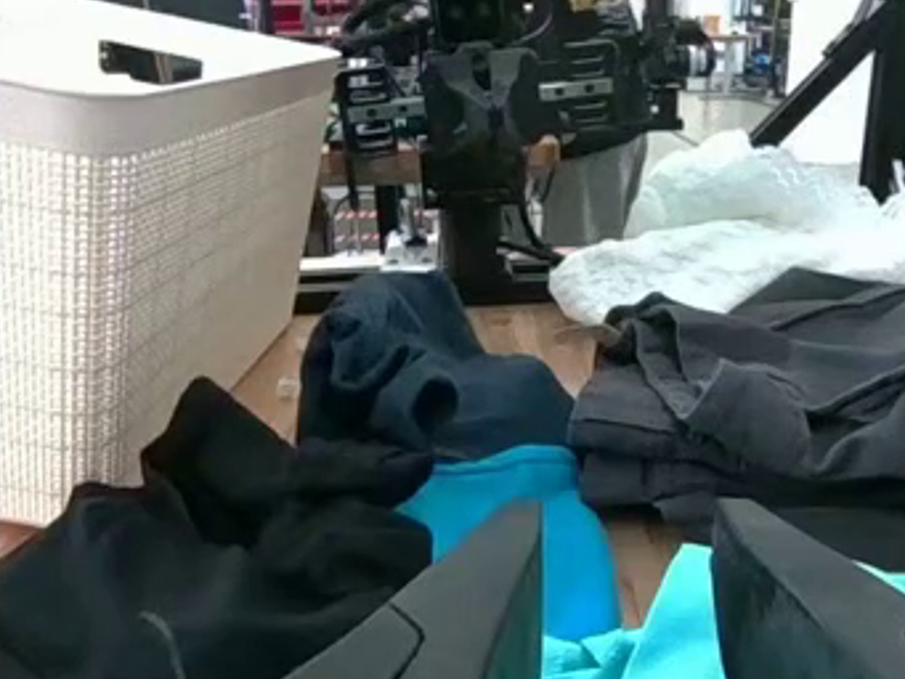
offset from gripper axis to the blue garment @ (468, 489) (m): 0.059 to the left, 0.142 down
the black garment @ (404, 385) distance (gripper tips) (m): 0.353
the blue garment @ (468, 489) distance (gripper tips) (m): 0.338
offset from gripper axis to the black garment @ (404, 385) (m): 0.093 to the left, 0.095 down
